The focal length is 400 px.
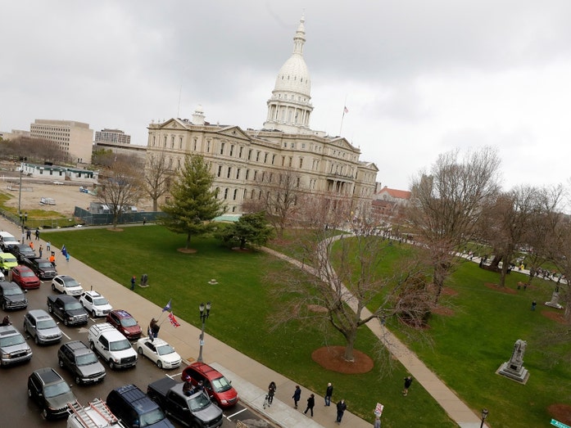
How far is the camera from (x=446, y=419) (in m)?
19.2

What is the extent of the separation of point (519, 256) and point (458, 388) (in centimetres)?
4339

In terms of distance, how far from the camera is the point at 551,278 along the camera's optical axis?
5581 centimetres

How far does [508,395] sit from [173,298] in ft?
72.5

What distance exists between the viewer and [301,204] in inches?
2101

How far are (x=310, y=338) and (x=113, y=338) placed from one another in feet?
40.3

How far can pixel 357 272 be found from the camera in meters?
42.6

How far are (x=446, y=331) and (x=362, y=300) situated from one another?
12.0 meters

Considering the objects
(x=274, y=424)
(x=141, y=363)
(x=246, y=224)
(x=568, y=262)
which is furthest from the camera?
(x=246, y=224)

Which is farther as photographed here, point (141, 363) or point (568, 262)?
point (568, 262)

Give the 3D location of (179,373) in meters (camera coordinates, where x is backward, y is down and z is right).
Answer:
(-20.04, 8.04, -5.34)

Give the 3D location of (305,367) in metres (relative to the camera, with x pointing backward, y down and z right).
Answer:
(-22.29, 8.47, 1.05)

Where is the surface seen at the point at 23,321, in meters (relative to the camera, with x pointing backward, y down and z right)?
(-22.88, 6.31, -15.43)

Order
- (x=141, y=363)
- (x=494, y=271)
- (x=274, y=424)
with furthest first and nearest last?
(x=494, y=271), (x=141, y=363), (x=274, y=424)

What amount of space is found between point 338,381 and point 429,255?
36.8ft

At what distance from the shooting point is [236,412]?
17499 millimetres

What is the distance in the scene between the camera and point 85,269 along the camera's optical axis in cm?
3402

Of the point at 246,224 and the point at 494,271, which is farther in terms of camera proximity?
the point at 494,271

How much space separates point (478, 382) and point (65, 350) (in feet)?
71.8

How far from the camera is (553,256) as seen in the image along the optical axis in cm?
3514

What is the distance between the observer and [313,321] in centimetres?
2571

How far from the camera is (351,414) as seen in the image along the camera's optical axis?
18.5m

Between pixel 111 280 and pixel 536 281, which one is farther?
pixel 536 281
